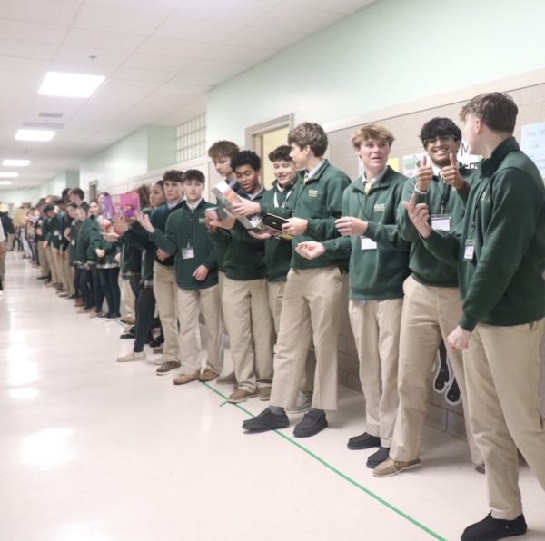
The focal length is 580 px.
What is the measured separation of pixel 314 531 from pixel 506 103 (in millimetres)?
1756

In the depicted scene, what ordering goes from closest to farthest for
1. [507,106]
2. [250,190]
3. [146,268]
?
[507,106] → [250,190] → [146,268]

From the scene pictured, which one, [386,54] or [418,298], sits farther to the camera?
[386,54]

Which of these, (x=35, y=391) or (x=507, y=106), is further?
(x=35, y=391)

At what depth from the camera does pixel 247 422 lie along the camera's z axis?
11.2ft

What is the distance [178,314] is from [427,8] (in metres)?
2.98

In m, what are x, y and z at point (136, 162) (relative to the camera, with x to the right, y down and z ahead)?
(-2.51, -2.00, 10.80)

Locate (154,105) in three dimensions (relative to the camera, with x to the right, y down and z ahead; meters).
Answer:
(-1.71, -2.40, 8.51)

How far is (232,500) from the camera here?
259 centimetres

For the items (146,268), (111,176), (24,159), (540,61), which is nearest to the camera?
(540,61)

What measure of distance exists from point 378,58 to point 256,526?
3.50 metres

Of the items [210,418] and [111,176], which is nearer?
[210,418]

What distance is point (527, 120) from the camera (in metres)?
2.90

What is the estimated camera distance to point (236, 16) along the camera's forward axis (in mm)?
4766

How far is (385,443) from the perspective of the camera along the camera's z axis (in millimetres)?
3002

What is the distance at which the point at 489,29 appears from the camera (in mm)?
3553

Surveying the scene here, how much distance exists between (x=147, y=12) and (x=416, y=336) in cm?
349

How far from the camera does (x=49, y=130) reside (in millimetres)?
10680

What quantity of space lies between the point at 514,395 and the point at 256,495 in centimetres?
125

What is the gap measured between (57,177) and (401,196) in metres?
19.8

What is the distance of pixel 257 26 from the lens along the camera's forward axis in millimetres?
5000

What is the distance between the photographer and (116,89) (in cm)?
743

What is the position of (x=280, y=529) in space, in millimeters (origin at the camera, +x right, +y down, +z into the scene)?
(31, 1034, 2332)
